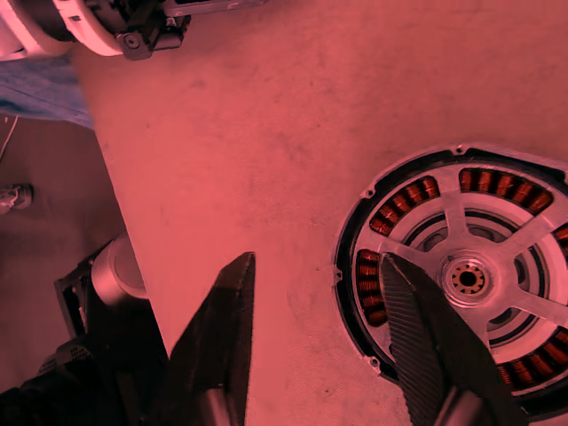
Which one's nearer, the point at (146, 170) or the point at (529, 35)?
point at (529, 35)
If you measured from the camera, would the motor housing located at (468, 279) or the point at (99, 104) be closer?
motor housing located at (468, 279)
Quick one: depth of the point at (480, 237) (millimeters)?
111
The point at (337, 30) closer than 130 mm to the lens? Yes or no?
no
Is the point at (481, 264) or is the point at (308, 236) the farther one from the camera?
point at (308, 236)
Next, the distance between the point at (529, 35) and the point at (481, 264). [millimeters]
97
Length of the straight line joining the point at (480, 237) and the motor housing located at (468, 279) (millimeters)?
14
